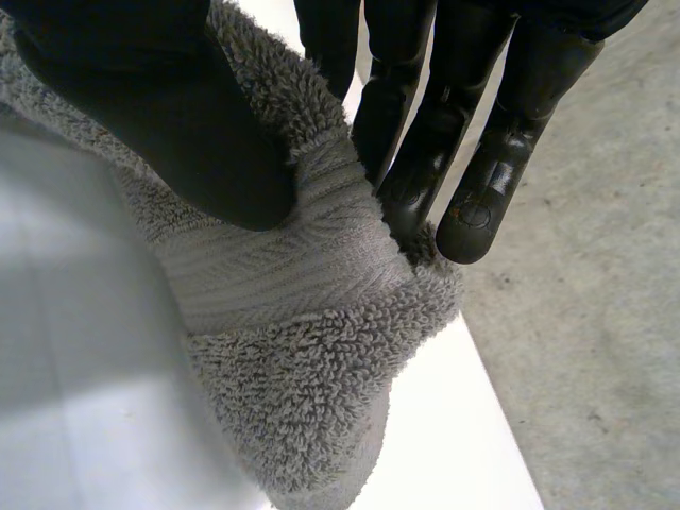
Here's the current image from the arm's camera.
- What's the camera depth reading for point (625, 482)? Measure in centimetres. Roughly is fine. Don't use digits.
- fifty-one centimetres
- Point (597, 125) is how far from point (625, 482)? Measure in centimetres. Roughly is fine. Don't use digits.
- forty-five centimetres
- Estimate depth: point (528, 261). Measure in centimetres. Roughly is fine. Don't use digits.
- fifty-seven centimetres
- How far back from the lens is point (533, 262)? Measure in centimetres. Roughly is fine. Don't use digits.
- fifty-seven centimetres
